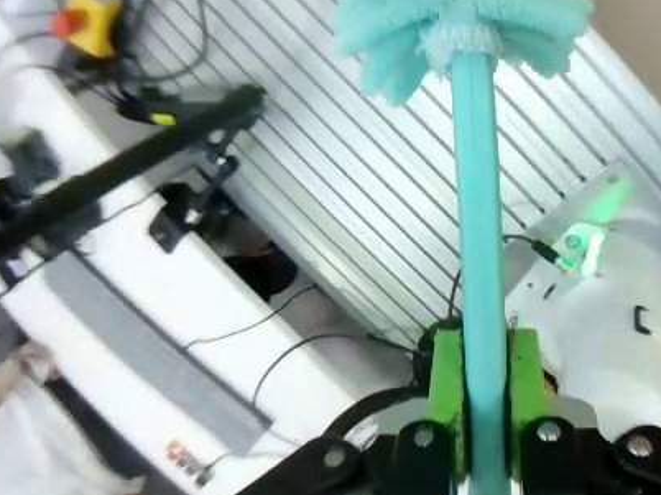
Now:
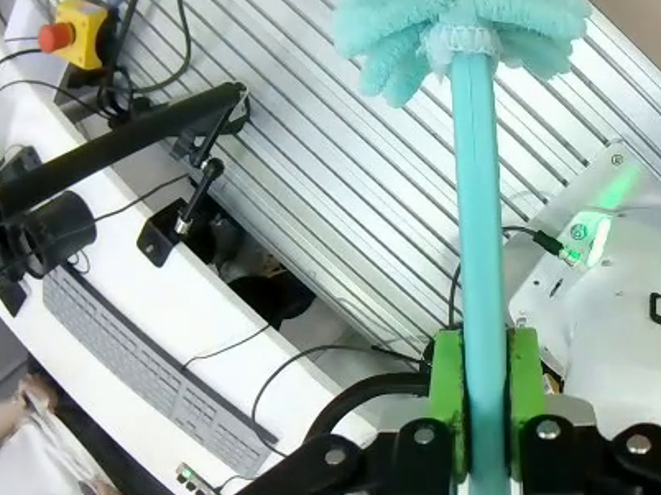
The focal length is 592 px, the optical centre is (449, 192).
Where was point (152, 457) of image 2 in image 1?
[143, 435]
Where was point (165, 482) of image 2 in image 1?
[155, 461]
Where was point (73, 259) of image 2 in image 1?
[79, 241]
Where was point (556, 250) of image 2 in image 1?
[552, 258]
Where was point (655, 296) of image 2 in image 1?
[639, 309]
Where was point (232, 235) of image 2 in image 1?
[237, 224]
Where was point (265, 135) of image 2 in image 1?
[277, 132]
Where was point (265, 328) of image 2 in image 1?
[271, 315]
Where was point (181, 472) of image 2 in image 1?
[172, 449]
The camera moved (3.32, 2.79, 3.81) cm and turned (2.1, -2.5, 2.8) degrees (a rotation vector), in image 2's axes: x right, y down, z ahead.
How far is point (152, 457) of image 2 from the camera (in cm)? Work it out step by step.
Match in image 1: (143, 435)
Lens distortion: too large to triangulate
Estimated depth ≈ 89.7 cm
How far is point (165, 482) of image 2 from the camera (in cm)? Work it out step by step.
Match in image 1: (155, 461)
Lens distortion: too large to triangulate
Estimated depth ≈ 92.4 cm
